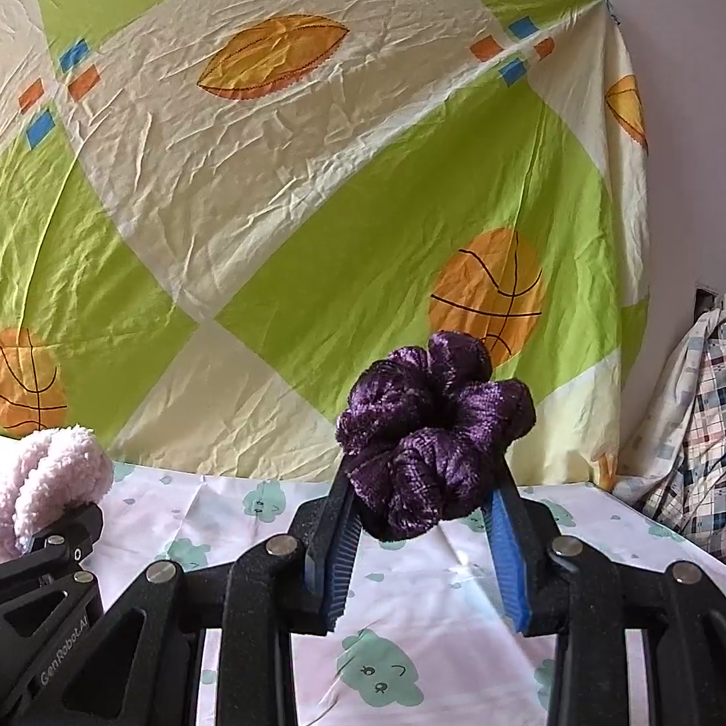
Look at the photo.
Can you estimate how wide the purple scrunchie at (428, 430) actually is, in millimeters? 55 mm or so.
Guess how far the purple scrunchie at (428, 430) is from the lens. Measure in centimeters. It's about 10.6 cm away.
